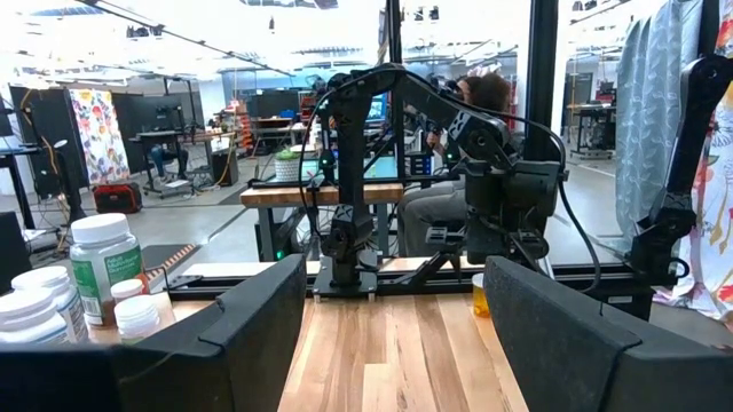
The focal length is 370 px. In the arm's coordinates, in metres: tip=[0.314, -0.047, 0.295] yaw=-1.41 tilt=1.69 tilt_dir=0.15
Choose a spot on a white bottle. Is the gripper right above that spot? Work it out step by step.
White bottle: at (47, 278)
Spot straight below the gripper: below the picture
Error right in the picture ≈ -0.313 m
Error up in the picture ≈ 0.213 m
Picture right, in the arm's axes = (cos(yaw), sin(yaw)) = (cos(-1.41), sin(-1.41)) = (0.160, -0.987)
Picture up, in the arm's axes = (-sin(yaw), cos(yaw)) = (0.987, 0.160)
Move = error right * picture right + error up * picture up = -0.313 * (0.160, -0.987) + 0.213 * (0.987, 0.160) = (0.160, 0.343) m
Goal = tip + move = (0.314, -0.047) + (0.160, 0.343) = (0.474, 0.296) m
Length of the move = sqrt(0.160^2 + 0.343^2) = 0.378 m
Lined up (within 0.02 m)? 0.378 >= 0.02, so no
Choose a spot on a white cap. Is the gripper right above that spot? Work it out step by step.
White cap: at (100, 228)
Spot straight below the gripper: below the picture
Error right in the picture ≈ -0.296 m
Error up in the picture ≈ 0.268 m
Picture right, in the arm's axes = (cos(yaw), sin(yaw)) = (cos(-1.41), sin(-1.41)) = (0.160, -0.987)
Picture up, in the arm's axes = (-sin(yaw), cos(yaw)) = (0.987, 0.160)
Move = error right * picture right + error up * picture up = -0.296 * (0.160, -0.987) + 0.268 * (0.987, 0.160) = (0.217, 0.335) m
Goal = tip + move = (0.314, -0.047) + (0.217, 0.335) = (0.531, 0.288) m
Length of the move = sqrt(0.217^2 + 0.335^2) = 0.399 m
Lined up (within 0.02 m)? 0.399 >= 0.02, so no
